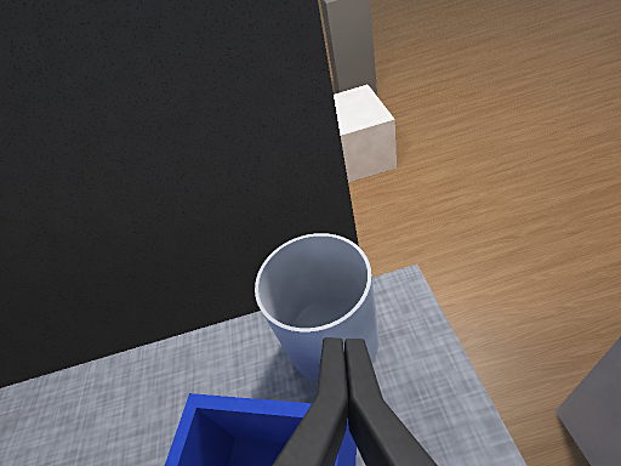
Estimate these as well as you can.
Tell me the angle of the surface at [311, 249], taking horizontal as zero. 90°
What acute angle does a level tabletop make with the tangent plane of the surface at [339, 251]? 90°
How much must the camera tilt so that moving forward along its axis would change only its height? 44°
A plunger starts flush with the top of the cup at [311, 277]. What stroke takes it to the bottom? 77 mm
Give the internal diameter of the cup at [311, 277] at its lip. 69 mm
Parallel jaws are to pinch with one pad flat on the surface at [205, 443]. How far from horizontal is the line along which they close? 0°
